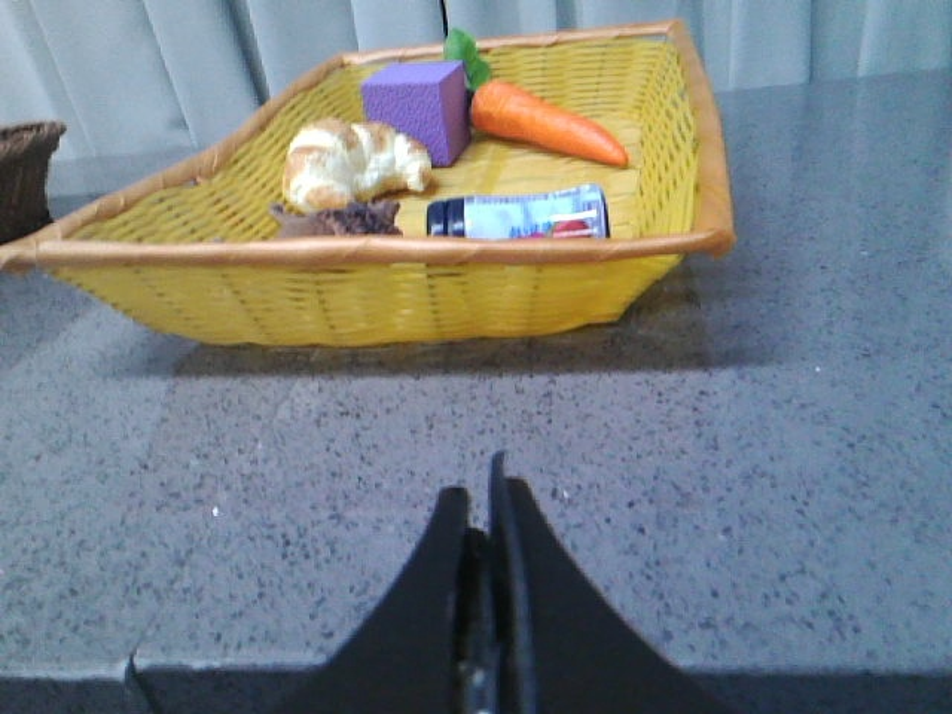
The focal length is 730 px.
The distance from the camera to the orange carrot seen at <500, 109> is 534 mm.
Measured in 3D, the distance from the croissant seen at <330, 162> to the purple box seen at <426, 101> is 94 mm.
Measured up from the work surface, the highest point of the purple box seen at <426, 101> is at 77 mm.
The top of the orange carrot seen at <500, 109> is 56 mm above the work surface.
